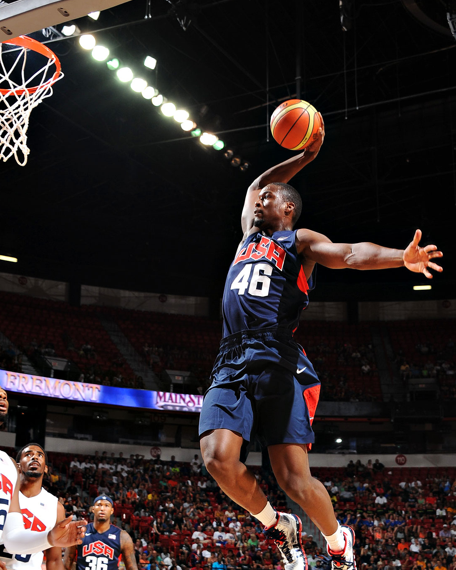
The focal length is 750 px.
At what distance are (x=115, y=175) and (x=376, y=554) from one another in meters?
14.0

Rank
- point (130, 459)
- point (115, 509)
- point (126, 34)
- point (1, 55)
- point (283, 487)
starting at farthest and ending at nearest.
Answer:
point (130, 459) > point (115, 509) > point (126, 34) > point (1, 55) > point (283, 487)

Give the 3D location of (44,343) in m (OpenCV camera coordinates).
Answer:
(-6.20, 1.98, 25.43)

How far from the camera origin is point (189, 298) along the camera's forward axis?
1181 inches

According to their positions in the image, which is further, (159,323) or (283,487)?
(159,323)

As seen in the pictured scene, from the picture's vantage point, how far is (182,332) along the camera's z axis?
28.9 m

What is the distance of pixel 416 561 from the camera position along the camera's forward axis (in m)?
21.2

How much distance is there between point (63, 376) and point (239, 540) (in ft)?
24.8

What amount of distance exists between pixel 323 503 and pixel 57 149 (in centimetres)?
1908

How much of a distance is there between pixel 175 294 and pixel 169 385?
188 inches

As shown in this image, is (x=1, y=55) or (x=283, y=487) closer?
(x=283, y=487)

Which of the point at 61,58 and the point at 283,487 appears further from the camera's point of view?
the point at 61,58

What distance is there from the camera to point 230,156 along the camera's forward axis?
2123 centimetres

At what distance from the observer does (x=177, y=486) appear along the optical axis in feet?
78.3

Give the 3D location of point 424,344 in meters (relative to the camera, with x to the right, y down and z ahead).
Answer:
(7.86, 2.38, 29.65)

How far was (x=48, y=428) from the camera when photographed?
25.6 m

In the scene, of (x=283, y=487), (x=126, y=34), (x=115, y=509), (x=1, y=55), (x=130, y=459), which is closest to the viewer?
(x=283, y=487)

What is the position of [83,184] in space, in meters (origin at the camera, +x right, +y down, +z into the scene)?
(-4.60, -3.20, 24.21)

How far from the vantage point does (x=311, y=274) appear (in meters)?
4.73

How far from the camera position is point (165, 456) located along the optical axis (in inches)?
1053

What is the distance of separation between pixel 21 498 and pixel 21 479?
171 mm

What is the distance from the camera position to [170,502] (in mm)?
22618

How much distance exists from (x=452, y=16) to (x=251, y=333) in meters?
5.43
